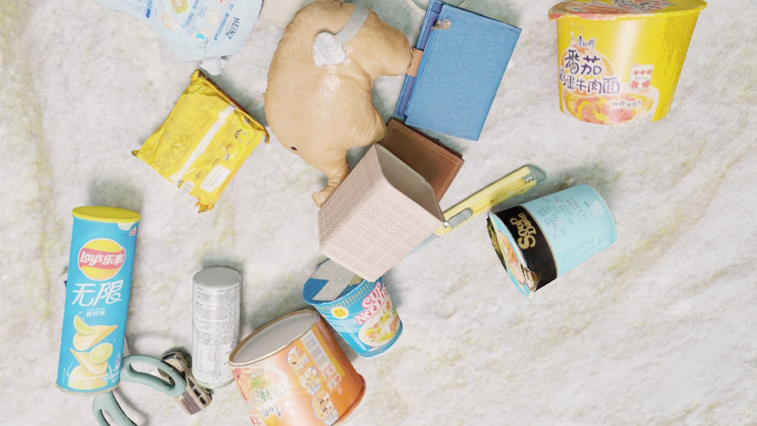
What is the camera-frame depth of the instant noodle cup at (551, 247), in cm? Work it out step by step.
Edge pixels: (500, 262), (601, 196)
Actual span across the line of sight ≈ 14.1 cm
Apparent span = √((601 - 500)² + (262 - 196)²) = 121 px
Focal length ≈ 540 px
Depth = focal length · actual span / apparent span = 540 · 14.1 / 121 = 62.9 cm
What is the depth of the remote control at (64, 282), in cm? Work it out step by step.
Edge pixels: (60, 271), (129, 353)
Actual span across the line of sight ≈ 13.7 cm
Apparent span = √((129 - 60)² + (353 - 271)²) = 107 px
Depth = focal length · actual span / apparent span = 540 · 13.7 / 107 = 69.1 cm
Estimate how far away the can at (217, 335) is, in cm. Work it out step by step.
Edge pixels: (217, 266), (216, 388)
Actual span across the line of sight ≈ 15.3 cm
Apparent span = √((217 - 216)² + (388 - 266)²) = 122 px
Depth = focal length · actual span / apparent span = 540 · 15.3 / 122 = 67.7 cm
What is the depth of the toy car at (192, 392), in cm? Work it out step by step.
Edge pixels: (167, 353), (201, 410)
Actual span across the line of sight ≈ 8.8 cm
Apparent span = √((201 - 167)² + (410 - 353)²) = 66 px
Depth = focal length · actual span / apparent span = 540 · 8.8 / 66 = 72.0 cm
